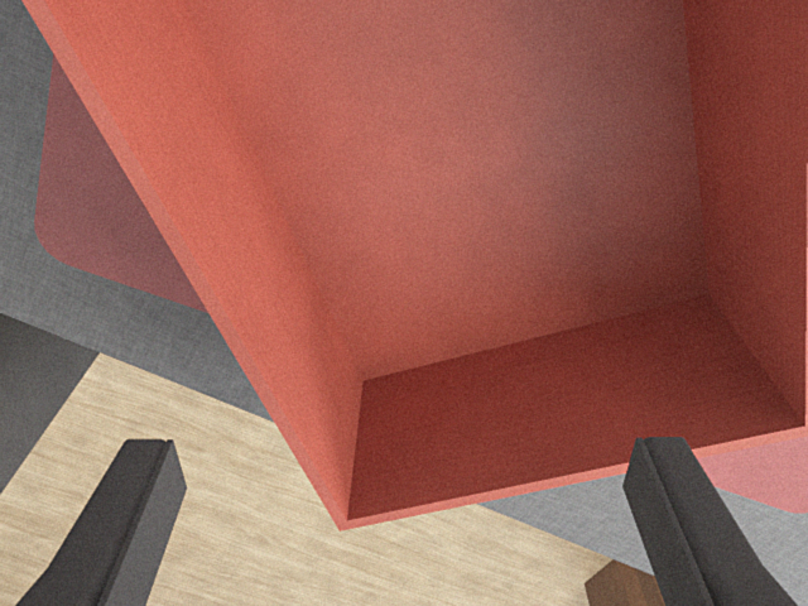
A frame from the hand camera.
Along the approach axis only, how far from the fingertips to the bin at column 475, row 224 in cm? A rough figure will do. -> 17 centimeters
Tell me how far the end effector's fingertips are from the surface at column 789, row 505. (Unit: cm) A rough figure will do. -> 35 centimeters
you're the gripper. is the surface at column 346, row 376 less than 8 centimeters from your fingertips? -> no
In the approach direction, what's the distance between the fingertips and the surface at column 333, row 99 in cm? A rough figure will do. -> 17 centimeters
